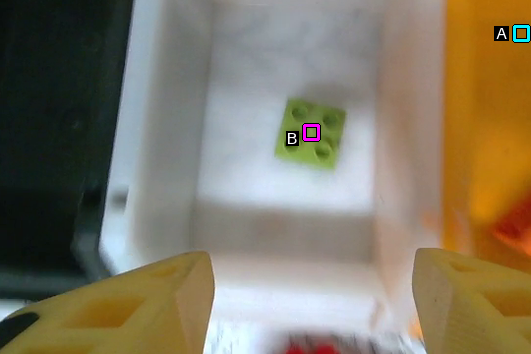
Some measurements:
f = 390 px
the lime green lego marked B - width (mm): 31
